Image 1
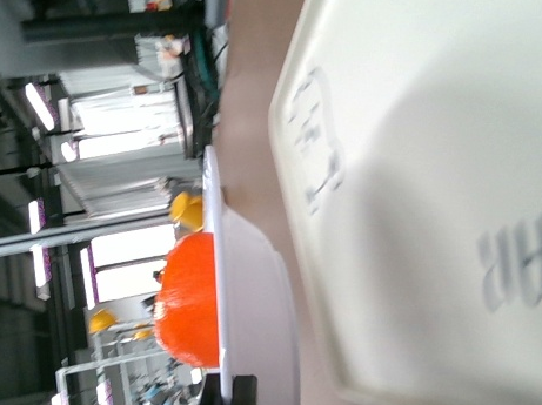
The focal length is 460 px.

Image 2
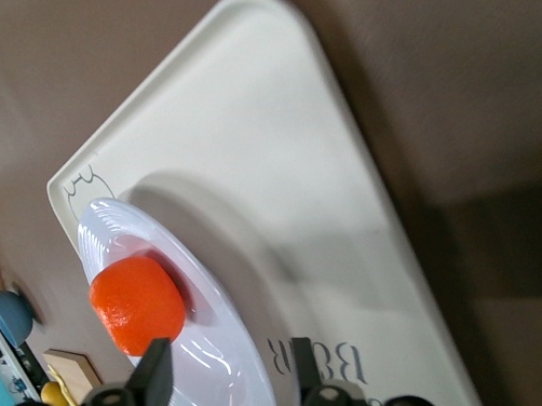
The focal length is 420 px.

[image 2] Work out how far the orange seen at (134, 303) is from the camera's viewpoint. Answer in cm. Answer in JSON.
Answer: {"answer_cm": 26.7}
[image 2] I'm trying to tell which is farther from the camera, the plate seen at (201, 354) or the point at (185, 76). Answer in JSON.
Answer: {"answer": "plate seen at (201, 354)"}
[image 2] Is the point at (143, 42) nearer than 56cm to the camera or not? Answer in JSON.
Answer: {"answer": true}
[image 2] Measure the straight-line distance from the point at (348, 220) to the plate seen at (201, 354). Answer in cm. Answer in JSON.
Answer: {"answer_cm": 18.4}
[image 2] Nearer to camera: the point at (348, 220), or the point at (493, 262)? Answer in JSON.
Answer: {"answer": "point at (493, 262)"}
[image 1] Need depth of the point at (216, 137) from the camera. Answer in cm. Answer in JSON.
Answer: {"answer_cm": 101.7}
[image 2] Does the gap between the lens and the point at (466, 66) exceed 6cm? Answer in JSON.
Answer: {"answer": true}
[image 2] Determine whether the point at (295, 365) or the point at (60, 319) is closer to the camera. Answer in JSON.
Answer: {"answer": "point at (295, 365)"}
